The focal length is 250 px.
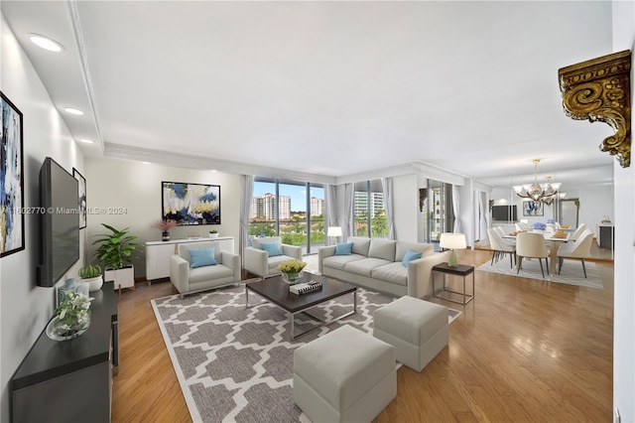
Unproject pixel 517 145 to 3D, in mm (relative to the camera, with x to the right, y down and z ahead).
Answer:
(3786, -1249, 4668)

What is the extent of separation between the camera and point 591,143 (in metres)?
4.53

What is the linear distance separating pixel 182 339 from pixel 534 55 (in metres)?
4.23

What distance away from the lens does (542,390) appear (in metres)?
1.89

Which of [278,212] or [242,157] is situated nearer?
[242,157]

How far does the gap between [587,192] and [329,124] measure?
12.1 meters

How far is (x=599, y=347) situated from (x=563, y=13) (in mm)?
3041

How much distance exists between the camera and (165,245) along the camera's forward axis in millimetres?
4801

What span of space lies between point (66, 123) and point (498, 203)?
13.3m

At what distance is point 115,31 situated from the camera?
1707mm

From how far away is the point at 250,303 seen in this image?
144 inches

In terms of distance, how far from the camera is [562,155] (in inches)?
215

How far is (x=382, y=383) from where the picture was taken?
1.72 m

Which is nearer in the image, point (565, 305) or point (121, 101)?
point (121, 101)

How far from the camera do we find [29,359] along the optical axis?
141 cm

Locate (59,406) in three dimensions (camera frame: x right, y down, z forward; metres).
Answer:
(-1.39, 1.05, 1.33)

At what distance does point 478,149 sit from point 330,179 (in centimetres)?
426

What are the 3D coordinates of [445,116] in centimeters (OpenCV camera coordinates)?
(168, -124, 323)

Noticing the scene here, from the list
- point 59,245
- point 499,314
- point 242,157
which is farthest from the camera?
point 242,157

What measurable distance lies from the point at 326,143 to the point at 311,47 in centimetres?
255

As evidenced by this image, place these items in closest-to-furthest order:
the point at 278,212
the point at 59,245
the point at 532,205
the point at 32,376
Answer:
the point at 32,376
the point at 59,245
the point at 278,212
the point at 532,205

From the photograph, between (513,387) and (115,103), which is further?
(115,103)

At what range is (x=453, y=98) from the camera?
2729 millimetres
